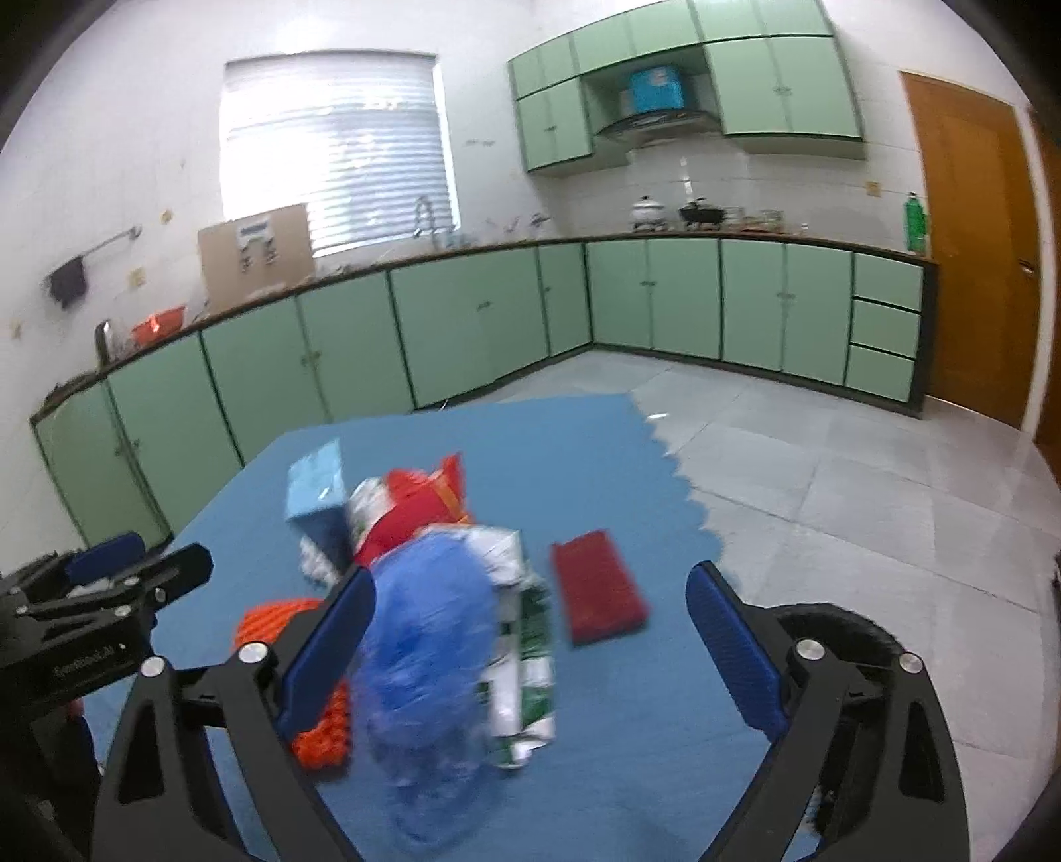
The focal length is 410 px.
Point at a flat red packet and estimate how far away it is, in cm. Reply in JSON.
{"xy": [597, 587], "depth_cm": 23.8}
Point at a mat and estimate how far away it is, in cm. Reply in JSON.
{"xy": [630, 478], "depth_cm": 34.5}
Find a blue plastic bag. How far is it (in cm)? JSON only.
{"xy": [432, 657], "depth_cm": 14.4}
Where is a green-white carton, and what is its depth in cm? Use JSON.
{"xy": [524, 670], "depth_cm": 19.8}
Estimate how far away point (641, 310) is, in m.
2.298
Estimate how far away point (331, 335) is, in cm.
150.9
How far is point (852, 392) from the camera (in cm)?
154.1
